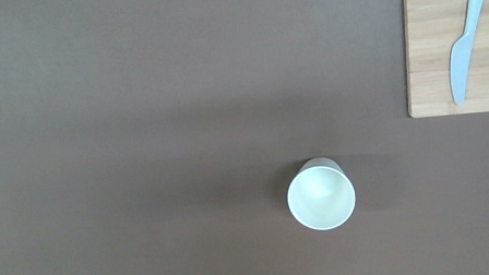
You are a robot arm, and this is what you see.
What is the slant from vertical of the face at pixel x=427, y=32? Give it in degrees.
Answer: about 88 degrees
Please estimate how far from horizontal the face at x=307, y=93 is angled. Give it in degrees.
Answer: about 0 degrees
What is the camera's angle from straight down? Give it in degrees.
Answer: about 15 degrees
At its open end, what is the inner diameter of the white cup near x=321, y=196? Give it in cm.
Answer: about 7 cm
